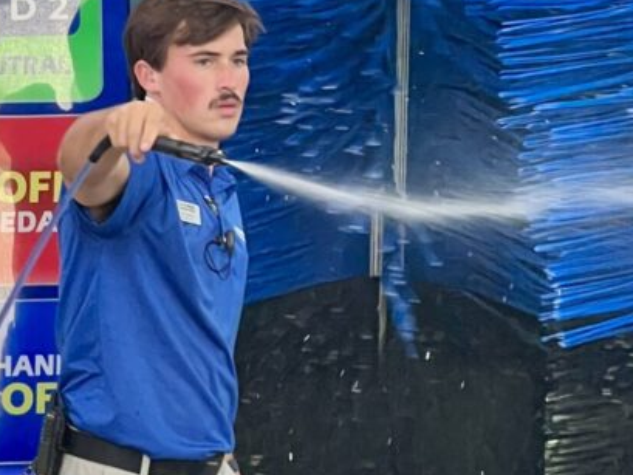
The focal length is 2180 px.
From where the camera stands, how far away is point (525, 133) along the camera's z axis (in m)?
5.51

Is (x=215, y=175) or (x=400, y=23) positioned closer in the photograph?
(x=215, y=175)

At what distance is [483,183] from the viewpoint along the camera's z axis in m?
5.68

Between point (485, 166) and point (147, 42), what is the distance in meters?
1.97

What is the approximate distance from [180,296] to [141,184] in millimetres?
224

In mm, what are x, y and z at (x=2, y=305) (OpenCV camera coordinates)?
(-553, 119, 3903)

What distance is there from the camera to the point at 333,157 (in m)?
5.83

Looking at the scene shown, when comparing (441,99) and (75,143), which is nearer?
(75,143)

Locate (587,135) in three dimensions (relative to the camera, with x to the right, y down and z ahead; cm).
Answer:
(69, -26, 549)

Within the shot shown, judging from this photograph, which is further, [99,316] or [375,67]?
[375,67]

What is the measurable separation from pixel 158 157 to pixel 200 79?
19 cm

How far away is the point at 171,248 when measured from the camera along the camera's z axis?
3801 mm

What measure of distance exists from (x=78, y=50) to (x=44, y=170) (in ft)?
0.72

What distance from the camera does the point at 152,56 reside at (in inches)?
152

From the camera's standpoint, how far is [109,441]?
3771 mm

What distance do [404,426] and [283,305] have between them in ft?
1.51

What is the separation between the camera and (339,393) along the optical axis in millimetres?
5904

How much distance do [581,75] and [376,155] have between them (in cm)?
66

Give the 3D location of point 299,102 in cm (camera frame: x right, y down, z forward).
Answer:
(-5, -36, 577)

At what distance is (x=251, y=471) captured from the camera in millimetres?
5889

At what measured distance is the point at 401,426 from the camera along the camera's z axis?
19.2 ft
